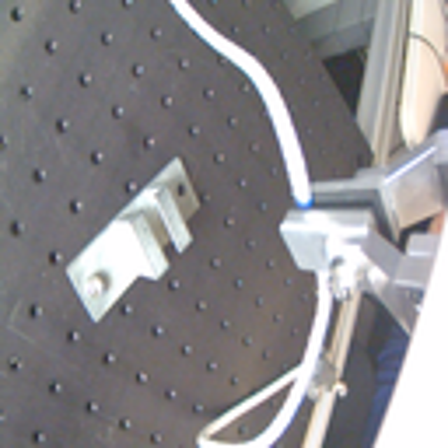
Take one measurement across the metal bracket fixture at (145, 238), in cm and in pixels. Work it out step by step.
Physical size: about 8.7 cm
Edges: (81, 303), (190, 194)
Apparent size = sqrt((190 - 81)^2 + (303 - 194)^2) = 154 px
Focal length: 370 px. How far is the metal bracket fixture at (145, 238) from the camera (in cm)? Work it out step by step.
Distance = focal length * physical size / apparent size = 370 * 8.7 / 154 = 20.9 cm
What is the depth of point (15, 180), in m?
0.18
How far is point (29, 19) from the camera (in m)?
0.18
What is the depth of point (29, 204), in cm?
18.1
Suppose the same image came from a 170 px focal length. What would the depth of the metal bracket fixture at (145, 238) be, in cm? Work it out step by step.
Distance = focal length * physical size / apparent size = 170 * 8.7 / 154 = 9.6 cm
